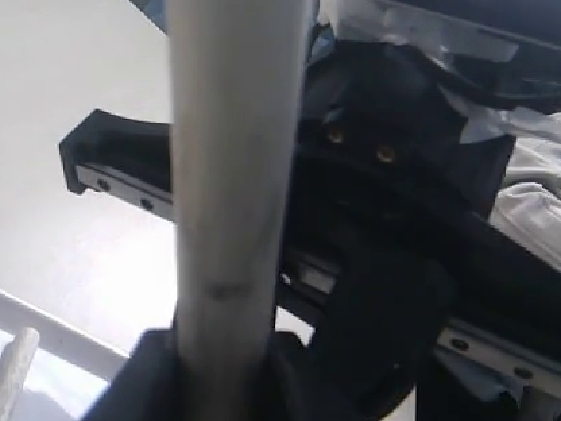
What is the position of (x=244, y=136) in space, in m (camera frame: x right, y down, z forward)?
(-0.004, -0.008, 0.071)

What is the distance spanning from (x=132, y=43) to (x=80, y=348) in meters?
0.490

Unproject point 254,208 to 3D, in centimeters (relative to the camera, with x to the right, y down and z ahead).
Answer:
(-0.3, 0.0, 7.8)

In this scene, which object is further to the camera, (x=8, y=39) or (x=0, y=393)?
(x=8, y=39)

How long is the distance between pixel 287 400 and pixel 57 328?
354 mm

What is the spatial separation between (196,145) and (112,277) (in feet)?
1.431

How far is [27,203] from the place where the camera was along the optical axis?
1.573 feet

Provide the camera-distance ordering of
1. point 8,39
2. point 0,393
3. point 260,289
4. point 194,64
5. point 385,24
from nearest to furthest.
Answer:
point 194,64, point 260,289, point 385,24, point 0,393, point 8,39

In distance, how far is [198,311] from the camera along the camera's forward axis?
90 millimetres

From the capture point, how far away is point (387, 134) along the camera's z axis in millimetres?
169

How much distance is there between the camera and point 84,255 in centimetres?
48.4

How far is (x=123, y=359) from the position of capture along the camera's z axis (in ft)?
1.416

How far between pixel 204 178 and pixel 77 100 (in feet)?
1.932

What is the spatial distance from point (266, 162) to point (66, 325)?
37.5cm

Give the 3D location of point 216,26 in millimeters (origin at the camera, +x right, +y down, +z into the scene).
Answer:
(-6, -18, 63)

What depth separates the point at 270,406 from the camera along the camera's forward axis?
97 mm

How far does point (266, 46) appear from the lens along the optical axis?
2.56 inches

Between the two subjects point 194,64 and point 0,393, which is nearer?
point 194,64

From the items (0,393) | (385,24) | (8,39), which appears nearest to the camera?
(385,24)

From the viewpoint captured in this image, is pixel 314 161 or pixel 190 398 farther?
pixel 314 161

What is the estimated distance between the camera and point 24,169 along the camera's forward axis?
50.2cm

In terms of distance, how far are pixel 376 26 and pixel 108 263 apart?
376 mm

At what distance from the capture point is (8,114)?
1.758ft
